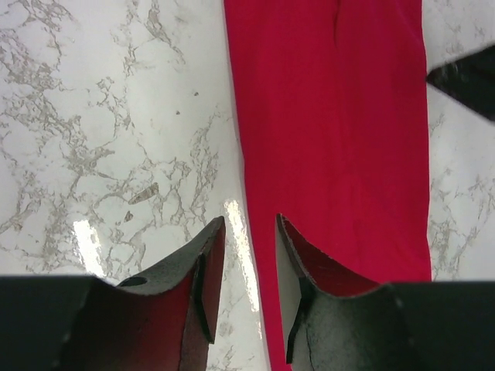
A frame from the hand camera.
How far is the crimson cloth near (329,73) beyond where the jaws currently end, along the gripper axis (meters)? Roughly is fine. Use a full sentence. Depth-wise, along the approach, the crimson cloth near (329,73) lies in front of the fingers by 0.18 metres.
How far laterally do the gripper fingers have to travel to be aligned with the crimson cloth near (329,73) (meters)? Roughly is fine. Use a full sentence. I need to move sideways to line up with the crimson cloth near (329,73), and the move is 0.07 metres right.
